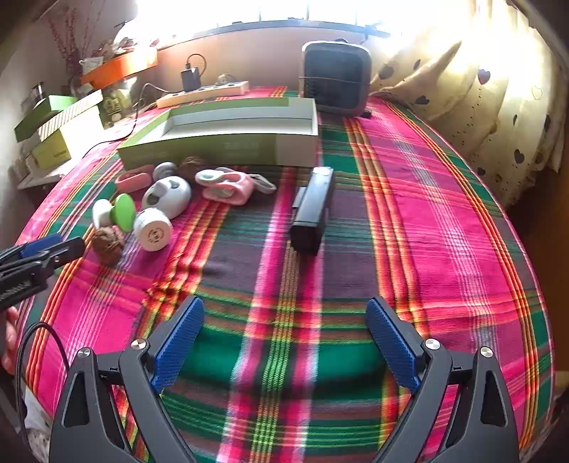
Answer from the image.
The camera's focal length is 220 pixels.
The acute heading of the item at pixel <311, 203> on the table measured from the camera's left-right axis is 73°.
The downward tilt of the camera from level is 48°.
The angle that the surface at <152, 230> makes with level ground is 87°.
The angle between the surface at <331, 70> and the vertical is 6°.
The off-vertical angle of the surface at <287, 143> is 1°.
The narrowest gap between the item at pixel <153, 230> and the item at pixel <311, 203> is 8.3 cm.
